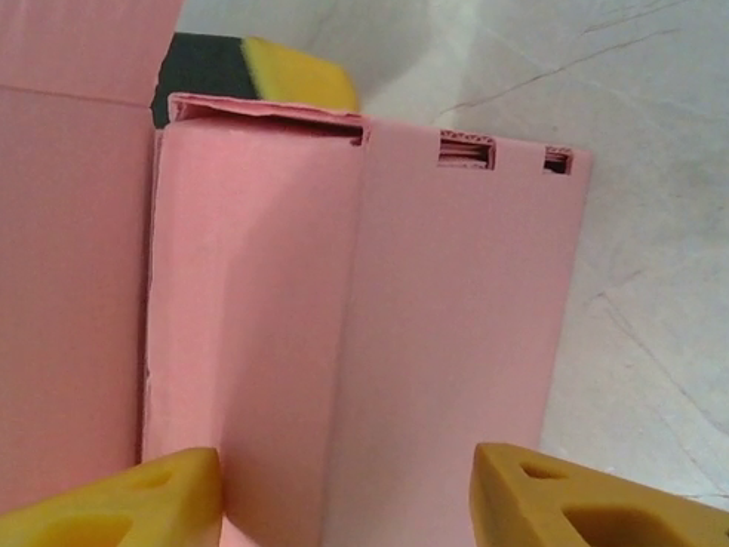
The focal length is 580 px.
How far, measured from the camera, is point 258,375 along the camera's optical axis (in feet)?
0.273

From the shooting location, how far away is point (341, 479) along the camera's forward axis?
0.268 ft

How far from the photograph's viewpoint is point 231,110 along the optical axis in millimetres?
86

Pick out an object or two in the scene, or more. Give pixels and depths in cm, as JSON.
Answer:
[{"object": "table", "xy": [700, 123], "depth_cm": 13.6}, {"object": "paper box", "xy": [449, 344], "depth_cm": 10.3}]

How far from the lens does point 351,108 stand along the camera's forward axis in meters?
0.182

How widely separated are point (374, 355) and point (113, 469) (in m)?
0.054

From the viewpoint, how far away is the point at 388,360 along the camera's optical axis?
86mm

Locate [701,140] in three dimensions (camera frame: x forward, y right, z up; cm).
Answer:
(13.7, 7.8, 3.1)

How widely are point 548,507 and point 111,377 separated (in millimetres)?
71

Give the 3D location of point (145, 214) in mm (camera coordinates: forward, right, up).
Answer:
(95, -36, 10)

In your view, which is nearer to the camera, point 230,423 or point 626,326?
point 230,423

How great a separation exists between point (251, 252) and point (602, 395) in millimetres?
114

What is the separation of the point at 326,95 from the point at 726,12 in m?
0.098

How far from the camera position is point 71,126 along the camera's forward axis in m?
0.082

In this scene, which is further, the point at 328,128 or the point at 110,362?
the point at 110,362

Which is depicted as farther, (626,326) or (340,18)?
(340,18)

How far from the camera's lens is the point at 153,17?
8.4 cm

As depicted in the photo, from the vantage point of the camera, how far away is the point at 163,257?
0.093 meters
